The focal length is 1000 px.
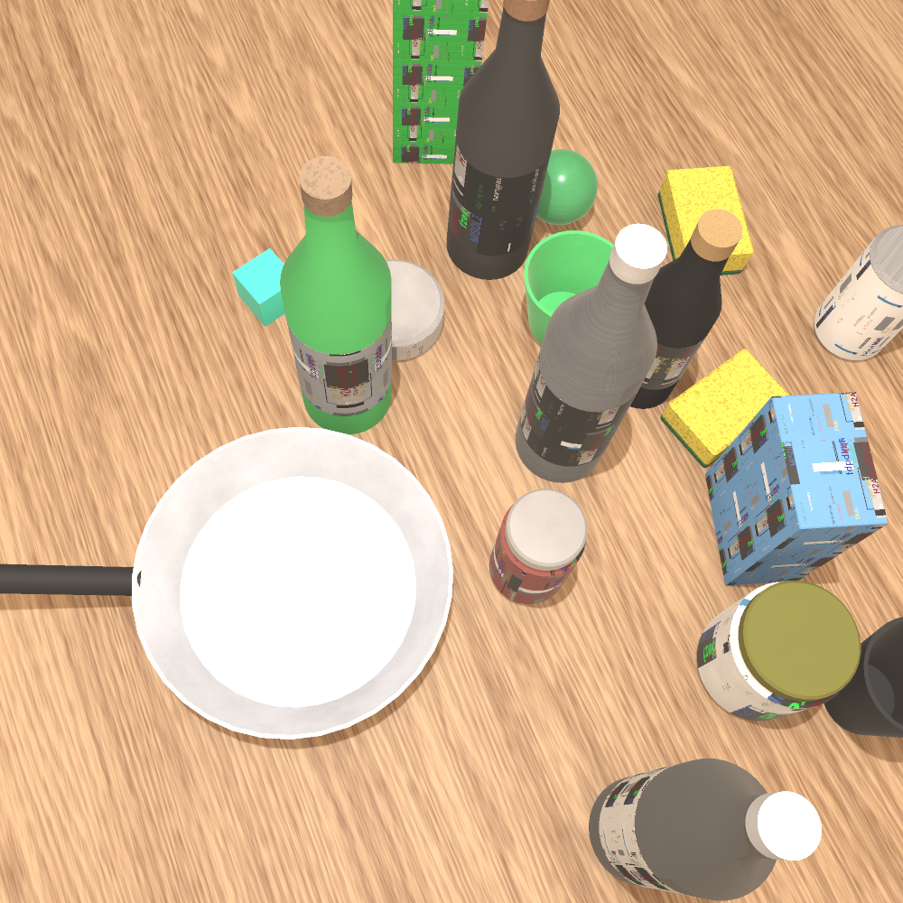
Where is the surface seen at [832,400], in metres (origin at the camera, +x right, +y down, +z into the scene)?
(0.266, -0.036, 0.698)

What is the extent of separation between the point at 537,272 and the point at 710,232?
219 millimetres

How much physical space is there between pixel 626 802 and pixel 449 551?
0.225m

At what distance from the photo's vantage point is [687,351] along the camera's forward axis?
767 millimetres

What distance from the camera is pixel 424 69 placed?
830 mm

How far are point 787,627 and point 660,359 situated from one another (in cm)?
22.3

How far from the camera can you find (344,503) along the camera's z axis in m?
0.816

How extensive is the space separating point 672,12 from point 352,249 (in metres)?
0.592

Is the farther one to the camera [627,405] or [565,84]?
[565,84]

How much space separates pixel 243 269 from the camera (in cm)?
84.9

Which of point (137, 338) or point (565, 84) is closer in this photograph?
point (137, 338)

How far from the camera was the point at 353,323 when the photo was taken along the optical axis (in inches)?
26.29

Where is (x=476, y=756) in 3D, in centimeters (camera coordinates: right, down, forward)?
(1.9, 23.0, 75.4)

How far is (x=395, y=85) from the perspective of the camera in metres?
0.846

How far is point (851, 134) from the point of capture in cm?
98.6

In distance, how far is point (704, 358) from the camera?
887mm

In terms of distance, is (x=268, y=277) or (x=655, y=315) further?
(x=268, y=277)
